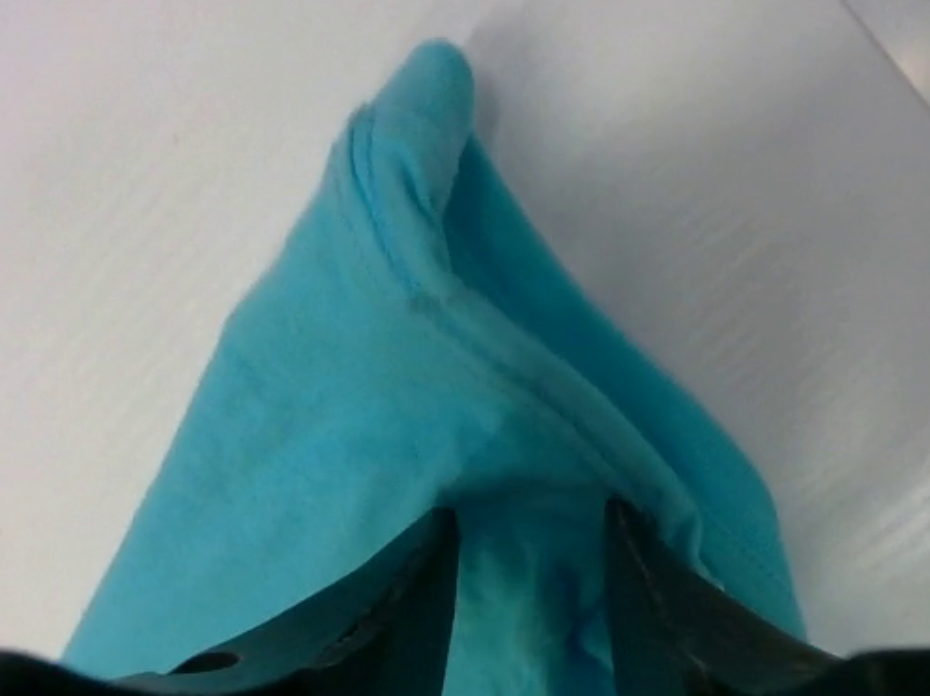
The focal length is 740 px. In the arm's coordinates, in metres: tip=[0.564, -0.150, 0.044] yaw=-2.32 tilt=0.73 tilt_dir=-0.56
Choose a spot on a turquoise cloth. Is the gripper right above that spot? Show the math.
Turquoise cloth: at (416, 363)
Spot straight below the gripper: (529, 521)
Error right in the picture ≈ -0.019 m
Error up in the picture ≈ 0.033 m
Picture right, in the arm's axes = (cos(yaw), sin(yaw)) = (cos(-2.32), sin(-2.32)) = (-0.681, -0.732)
Picture up, in the arm's axes = (-sin(yaw), cos(yaw)) = (0.732, -0.681)
Move = error right × picture right + error up × picture up = -0.019 × (-0.681, -0.732) + 0.033 × (0.732, -0.681) = (0.037, -0.009) m
Target = tip + move = (0.564, -0.150) + (0.037, -0.009) = (0.601, -0.159) m
Distance to move = √(0.037² + (-0.009)²) = 0.038 m
Lined up (within 0.02 m)? 0.038 ≥ 0.02, so no
